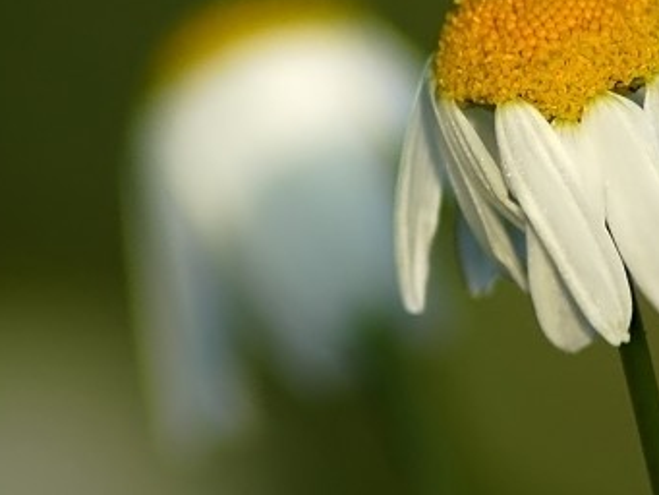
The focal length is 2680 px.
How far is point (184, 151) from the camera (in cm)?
10.7
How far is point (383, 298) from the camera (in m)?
0.105
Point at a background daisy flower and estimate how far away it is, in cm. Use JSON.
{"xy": [261, 200], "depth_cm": 10.7}
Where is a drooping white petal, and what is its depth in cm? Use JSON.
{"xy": [180, 314], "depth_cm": 10.6}
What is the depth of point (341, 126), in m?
0.109
